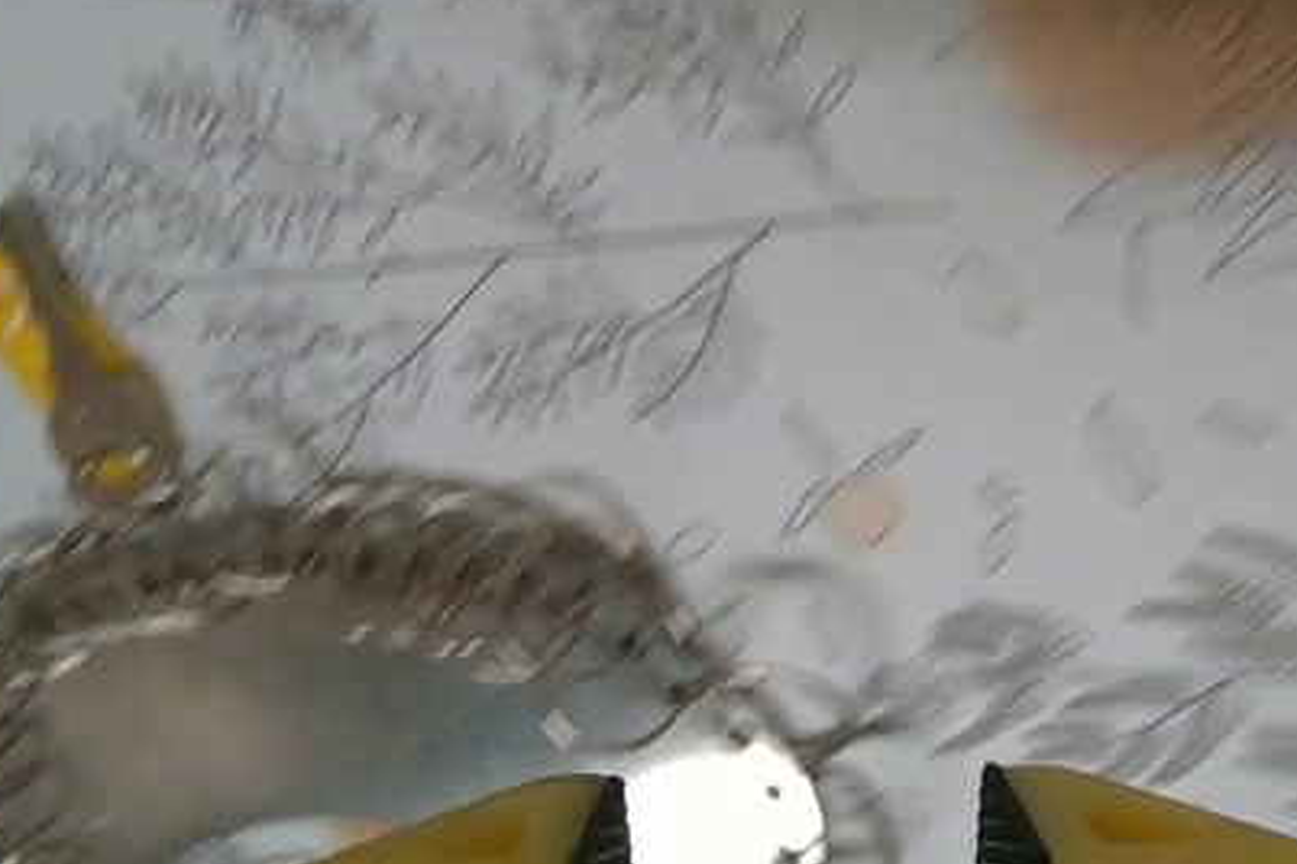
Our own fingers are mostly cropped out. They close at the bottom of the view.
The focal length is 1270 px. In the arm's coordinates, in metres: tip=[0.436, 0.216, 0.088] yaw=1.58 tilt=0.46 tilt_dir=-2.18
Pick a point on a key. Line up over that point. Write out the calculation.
Key: pixel (108, 425)
Spot straight below the gripper: (1010, 532)
Offset right in the picture ≈ -0.151 m
Offset up in the picture ≈ 0.003 m
Picture right, in the arm's axes = (cos(yaw), sin(yaw)) = (cos(1.58), sin(1.58)) = (-0.009, 1.000)
Picture up, in the arm's axes = (-sin(yaw), cos(yaw)) = (-1.000, -0.009)
Move = offset right · picture right + offset up · picture up = -0.151 · (-0.009, 1.000) + 0.003 · (-1.000, -0.009) = (-0.002, -0.151) m
Goal = tip + move = (0.436, 0.216) + (-0.002, -0.151) = (0.434, 0.065) m
Length of the move = √((-0.002)² + (-0.151)²) = 0.151 m
Lined up before moving (within 0.02 m)? 0.151 ≥ 0.02, so no
